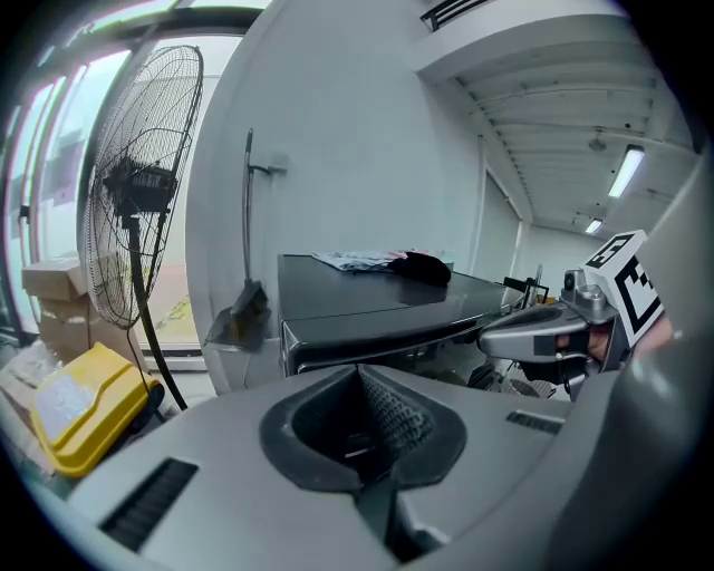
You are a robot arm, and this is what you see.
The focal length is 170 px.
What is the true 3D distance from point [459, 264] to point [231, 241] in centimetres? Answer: Looks like 205.3 cm.
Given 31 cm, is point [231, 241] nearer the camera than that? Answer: No
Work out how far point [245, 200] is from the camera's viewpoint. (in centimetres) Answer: Maybe 56.3 cm.
